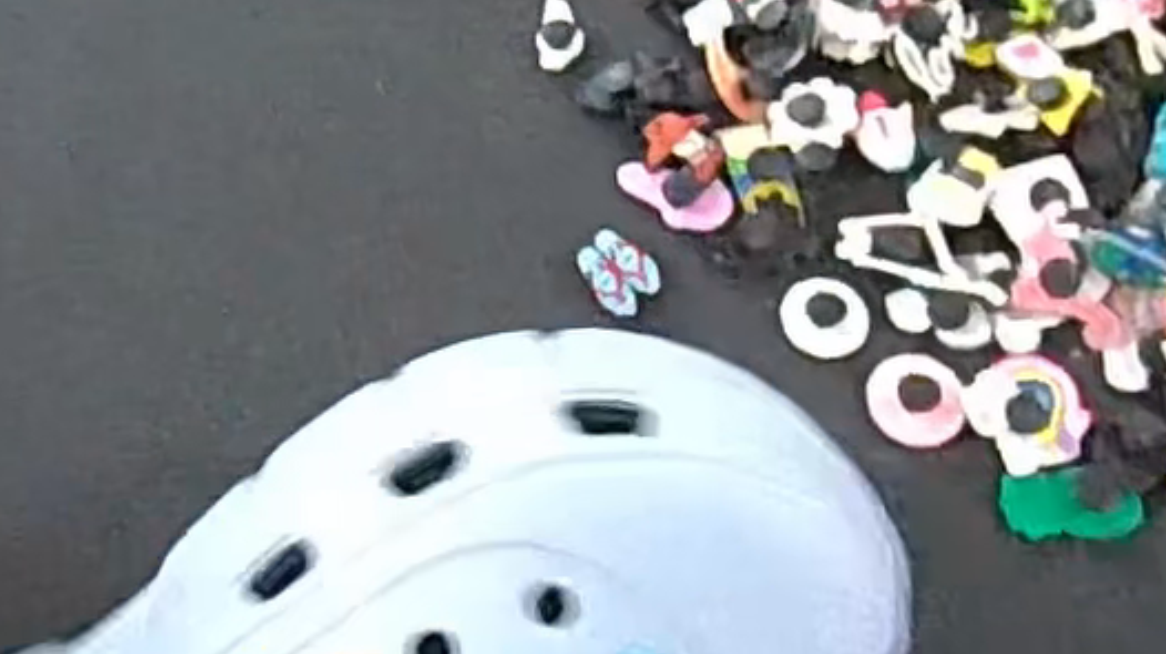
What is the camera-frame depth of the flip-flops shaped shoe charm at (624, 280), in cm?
42.5
